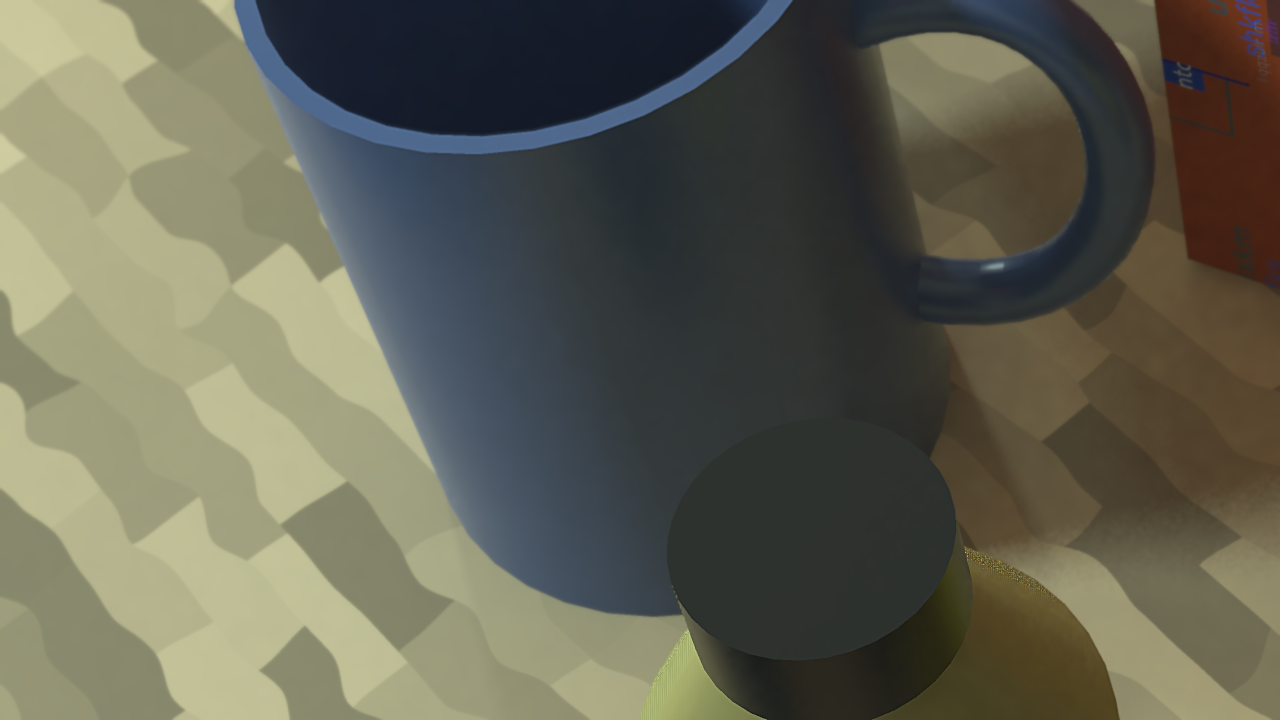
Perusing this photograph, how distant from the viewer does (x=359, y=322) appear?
546 millimetres

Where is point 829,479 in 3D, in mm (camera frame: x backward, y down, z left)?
(-340, 12, -20)

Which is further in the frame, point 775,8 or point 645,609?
point 645,609

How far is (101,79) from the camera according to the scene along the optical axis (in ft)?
1.95

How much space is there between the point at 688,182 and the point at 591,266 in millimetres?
18

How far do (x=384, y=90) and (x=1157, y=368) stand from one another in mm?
126

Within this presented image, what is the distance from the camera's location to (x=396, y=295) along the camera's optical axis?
0.45 m

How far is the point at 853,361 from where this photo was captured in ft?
1.54

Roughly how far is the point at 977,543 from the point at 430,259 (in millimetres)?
104

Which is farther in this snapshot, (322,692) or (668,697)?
(322,692)

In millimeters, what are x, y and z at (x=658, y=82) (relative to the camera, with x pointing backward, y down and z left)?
(-521, -44, -3)

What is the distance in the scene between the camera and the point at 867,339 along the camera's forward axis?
471 mm

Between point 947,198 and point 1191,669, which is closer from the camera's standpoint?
point 1191,669

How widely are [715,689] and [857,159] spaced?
0.12 meters

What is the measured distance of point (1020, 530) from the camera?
0.49m

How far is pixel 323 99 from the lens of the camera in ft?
1.40

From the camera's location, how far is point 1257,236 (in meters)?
0.50

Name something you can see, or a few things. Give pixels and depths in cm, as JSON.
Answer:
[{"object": "mug", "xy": [659, 238], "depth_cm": 43.1}]
